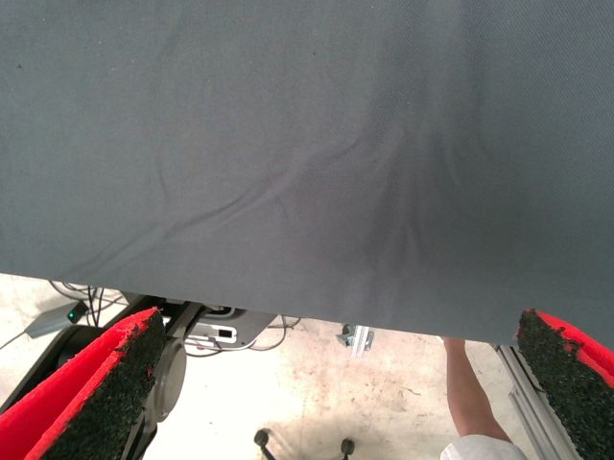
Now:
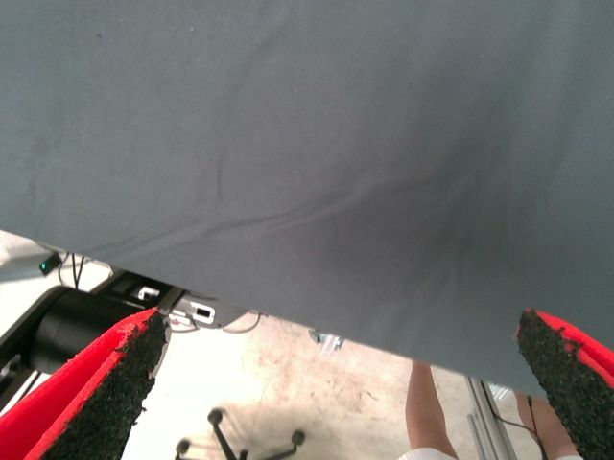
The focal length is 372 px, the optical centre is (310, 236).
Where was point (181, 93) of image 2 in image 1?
[107, 106]
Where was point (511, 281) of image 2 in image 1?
[472, 230]
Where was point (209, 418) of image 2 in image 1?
[256, 440]
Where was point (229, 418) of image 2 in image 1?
[276, 437]
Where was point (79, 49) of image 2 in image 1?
[5, 83]
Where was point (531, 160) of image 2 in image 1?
[453, 101]
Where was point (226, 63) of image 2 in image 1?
[139, 68]
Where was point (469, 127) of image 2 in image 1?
[383, 81]
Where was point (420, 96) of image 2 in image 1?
[326, 60]
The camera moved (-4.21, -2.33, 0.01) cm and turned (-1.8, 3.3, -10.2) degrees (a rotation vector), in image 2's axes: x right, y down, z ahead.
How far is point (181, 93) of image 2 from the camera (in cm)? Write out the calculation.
Match in image 1: (107, 106)
Lens distortion: small
With the camera's turn undone = (107, 106) rotated by (1.8, -3.3, 10.2) degrees = (104, 51)
Disparity in x = 104 - 181 = -77 px
Pixels from centre = 104 - 310 = -206 px
Depth = (focal length × move right - pixels from centre × move ahead) / disparity = (372 × (-4.21) - (-206) × 0.01) / (-77) = (-1566.12 - (-2.06)) / (-77) = -1564.06 / (-77) = 20.3 cm
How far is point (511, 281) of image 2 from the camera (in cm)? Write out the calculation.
Match in image 1: (472, 230)
Lens distortion: small
With the camera's turn undone = (472, 230) rotated by (1.8, -3.3, 10.2) degrees = (447, 245)
Disparity in x = 447 - 511 = -64 px
Pixels from centre = 447 - 310 = 137 px
Depth = (focal length × move right - pixels from centre × move ahead) / disparity = (372 × (-4.21) - 137 × 0.01) / (-64) = (-1566.12 - 1.37) / (-64) = -1567.49 / (-64) = 24.5 cm
